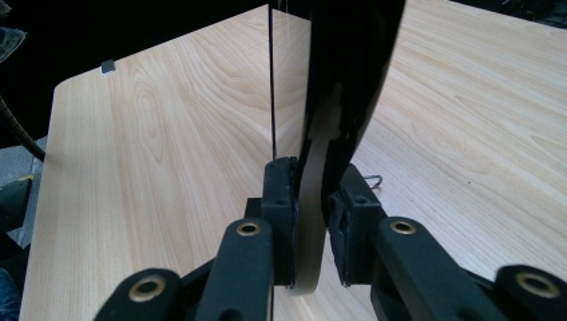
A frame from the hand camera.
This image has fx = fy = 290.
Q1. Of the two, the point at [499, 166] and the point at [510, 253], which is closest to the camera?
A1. The point at [510, 253].

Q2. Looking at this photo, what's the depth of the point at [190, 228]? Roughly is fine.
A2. 24 centimetres.

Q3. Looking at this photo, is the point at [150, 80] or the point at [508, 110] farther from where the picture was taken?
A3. The point at [150, 80].

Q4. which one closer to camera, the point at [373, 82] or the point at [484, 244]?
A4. The point at [373, 82].

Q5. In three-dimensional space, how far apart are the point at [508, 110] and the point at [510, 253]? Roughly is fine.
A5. 15 centimetres.

